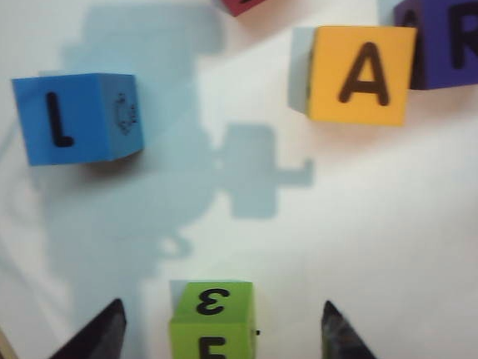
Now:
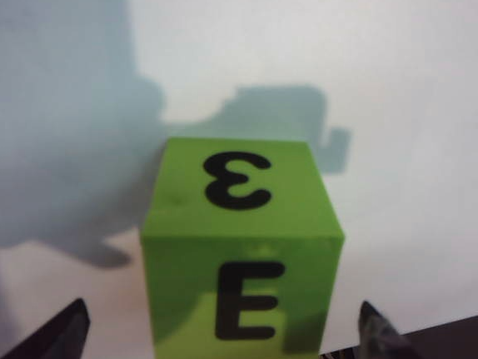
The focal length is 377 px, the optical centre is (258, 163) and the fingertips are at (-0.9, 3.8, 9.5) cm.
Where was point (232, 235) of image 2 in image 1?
[202, 324]
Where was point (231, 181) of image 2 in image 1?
[208, 302]
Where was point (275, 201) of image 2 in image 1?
[225, 310]
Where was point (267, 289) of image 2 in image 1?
[220, 350]
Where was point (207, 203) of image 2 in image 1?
[196, 312]
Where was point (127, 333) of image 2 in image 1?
out of view
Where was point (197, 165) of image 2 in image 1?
[196, 296]
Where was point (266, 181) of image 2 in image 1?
[224, 302]
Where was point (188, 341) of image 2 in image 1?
out of view
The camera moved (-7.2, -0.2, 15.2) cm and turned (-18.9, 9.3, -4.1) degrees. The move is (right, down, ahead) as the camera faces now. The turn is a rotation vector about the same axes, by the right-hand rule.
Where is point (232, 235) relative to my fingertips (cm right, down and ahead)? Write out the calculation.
In image 1: (202, 324)
Lens distortion: small
With the camera's turn undone = (202, 324) rotated by (18.9, -9.3, 4.1) degrees = (137, 188)
Disparity in x = 137 - 232 = -95 px
Pixels from centre = 137 - 258 = -121 px
Depth = (focal length * move right - pixels from centre * move ahead) / disparity = (377 * (-7.2) - (-121) * 15.2) / (-95) = (-2714.4 - (-1839.2)) / (-95) = -875.2 / (-95) = 9.2 cm
Right of the camera = (x - centre x) * depth / focal length = (232 - 258) * 9.2 / 377 = -0.6 cm
Down from the camera = (y - centre y) * depth / focal length = (235 - 163) * 9.2 / 377 = 1.8 cm
From the fingertips = (right, down, depth) - fingertips = (-0.6, 1.8, 9.2) - (-0.9, 3.8, 9.5) = (0.3, -2.0, -0.3) cm
Between the fingers? no
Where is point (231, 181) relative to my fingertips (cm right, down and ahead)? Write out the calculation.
In image 1: (208, 302)
Lens distortion: small
With the camera's turn undone = (208, 302) rotated by (18.9, -9.3, 4.1) degrees = (143, 168)
Disparity in x = 143 - 231 = -88 px
Pixels from centre = 143 - 258 = -115 px
Depth = (focal length * move right - pixels from centre * move ahead) / disparity = (377 * (-7.2) - (-115) * 15.2) / (-88) = (-2714.4 - (-1748)) / (-88) = -966.4 / (-88) = 11.0 cm
Right of the camera = (x - centre x) * depth / focal length = (231 - 258) * 11.0 / 377 = -0.8 cm
Down from the camera = (y - centre y) * depth / focal length = (181 - 163) * 11.0 / 377 = 0.5 cm
From the fingertips = (right, down, depth) - fingertips = (-0.8, 0.5, 11.0) - (-0.9, 3.8, 9.5) = (0.1, -3.3, 1.5) cm
Between the fingers? no
